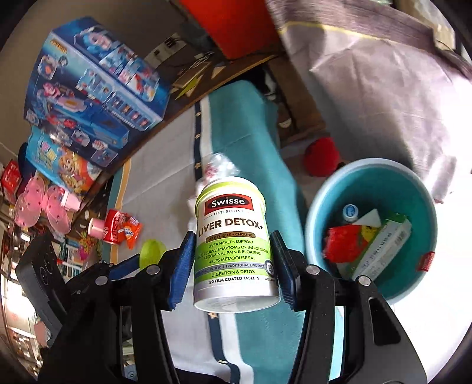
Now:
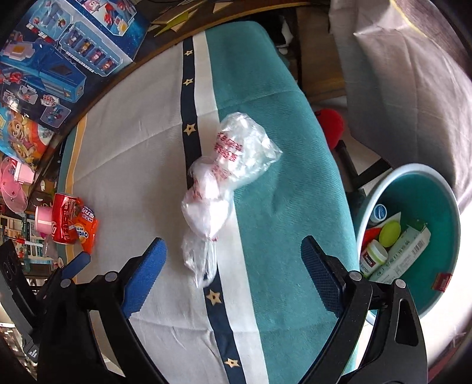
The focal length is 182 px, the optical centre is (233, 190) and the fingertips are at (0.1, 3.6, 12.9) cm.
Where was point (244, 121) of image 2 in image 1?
[219, 157]
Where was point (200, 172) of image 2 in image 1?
[199, 189]
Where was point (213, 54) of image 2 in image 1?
[212, 114]
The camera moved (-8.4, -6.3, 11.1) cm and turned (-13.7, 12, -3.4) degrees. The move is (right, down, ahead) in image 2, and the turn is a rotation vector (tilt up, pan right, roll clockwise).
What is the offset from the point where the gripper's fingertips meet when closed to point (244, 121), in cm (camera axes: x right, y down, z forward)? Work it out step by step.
In image 1: (219, 157)
Lens distortion: small
With the camera's turn undone = (219, 157) rotated by (13.7, -12, 3.4) degrees = (180, 104)
Shift in x = 180 - 244 = -64 px
Pixels from centre = 180 - 233 = -53 px
Depth = (focal length * move right - pixels from centre * move ahead) / shift = (182 * (-8.4) - (-53) * 11.1) / (-64) = (-1528.8 - (-588.3)) / (-64) = -940.5 / (-64) = 14.7 cm
Right of the camera ~ 0.9 cm
Down from the camera ~ -5.8 cm
Offset = (right, down, depth) - fingertips = (0.9, -5.8, 14.7) - (0.1, 3.6, 12.9) = (0.8, -9.4, 1.8) cm
Between the fingers? no
